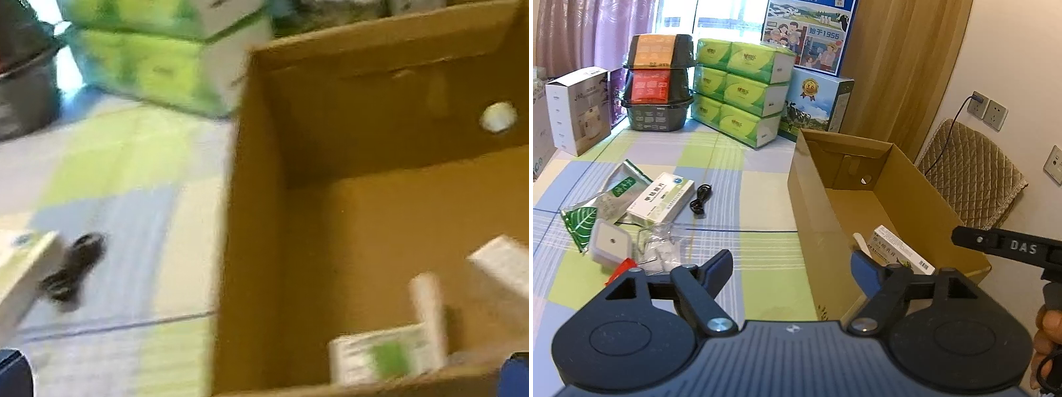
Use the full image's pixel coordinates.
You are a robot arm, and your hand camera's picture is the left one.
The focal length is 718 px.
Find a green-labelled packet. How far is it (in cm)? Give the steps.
Pixel: (387, 357)
Opposite edges: (329, 365), (430, 348)
Size in pixels = sqrt((430 - 329)^2 + (365 - 348)^2) = 102 px
Actual size: about 5.5 cm
Depth = focal length * actual size / size in pixels = 718 * 5.5 / 102 = 38.7 cm
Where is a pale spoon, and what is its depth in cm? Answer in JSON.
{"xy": [427, 309], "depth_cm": 39.2}
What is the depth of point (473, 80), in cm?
52.6
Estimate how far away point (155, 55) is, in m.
0.73
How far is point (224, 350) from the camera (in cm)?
29.3
